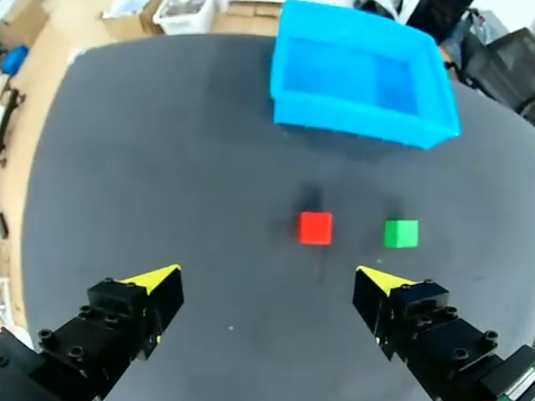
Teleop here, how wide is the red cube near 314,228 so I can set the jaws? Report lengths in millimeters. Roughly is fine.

36

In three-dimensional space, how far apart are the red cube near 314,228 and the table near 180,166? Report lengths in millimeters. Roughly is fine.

165

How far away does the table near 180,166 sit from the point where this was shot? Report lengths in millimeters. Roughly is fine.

265

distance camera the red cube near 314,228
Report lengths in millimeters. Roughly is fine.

229

